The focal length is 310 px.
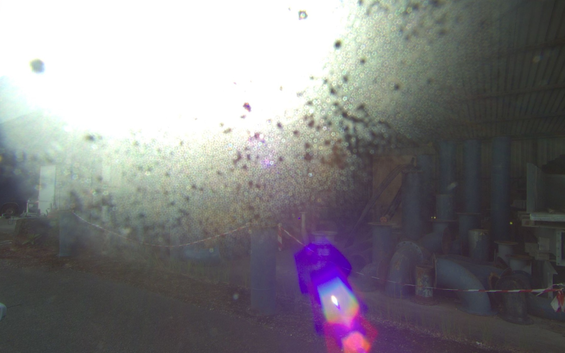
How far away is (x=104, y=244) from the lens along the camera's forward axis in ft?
23.4

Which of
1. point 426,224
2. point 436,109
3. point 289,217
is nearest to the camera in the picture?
point 426,224

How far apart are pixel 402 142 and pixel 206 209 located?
13166mm

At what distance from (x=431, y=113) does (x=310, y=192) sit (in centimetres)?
958

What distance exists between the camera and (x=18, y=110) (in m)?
11.0

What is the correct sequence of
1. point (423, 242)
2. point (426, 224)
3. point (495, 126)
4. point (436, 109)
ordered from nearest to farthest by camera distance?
point (423, 242) < point (426, 224) < point (436, 109) < point (495, 126)

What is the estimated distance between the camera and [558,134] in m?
13.8

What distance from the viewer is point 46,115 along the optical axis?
16.8 m

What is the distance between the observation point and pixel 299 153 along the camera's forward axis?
21.3 meters

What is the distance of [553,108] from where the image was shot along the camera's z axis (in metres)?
11.4

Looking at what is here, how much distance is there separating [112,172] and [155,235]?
15.6 feet

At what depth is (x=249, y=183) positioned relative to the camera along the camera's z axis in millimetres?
16178

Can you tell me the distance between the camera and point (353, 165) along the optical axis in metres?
19.1

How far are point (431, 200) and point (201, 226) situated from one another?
5039 millimetres

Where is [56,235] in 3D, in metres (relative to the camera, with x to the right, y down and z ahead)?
(-5.75, 1.43, 7.89)

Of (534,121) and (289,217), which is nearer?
(289,217)

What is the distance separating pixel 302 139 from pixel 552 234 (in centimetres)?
1390

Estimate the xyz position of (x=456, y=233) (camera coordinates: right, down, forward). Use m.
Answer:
(3.65, 1.15, 6.52)

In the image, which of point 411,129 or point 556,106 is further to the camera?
point 411,129

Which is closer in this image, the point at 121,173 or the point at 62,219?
the point at 62,219

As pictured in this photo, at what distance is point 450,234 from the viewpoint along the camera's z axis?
17.9 ft

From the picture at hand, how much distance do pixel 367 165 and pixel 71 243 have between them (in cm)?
1536

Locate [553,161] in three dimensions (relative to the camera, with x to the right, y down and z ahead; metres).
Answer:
(10.05, -0.53, 11.56)
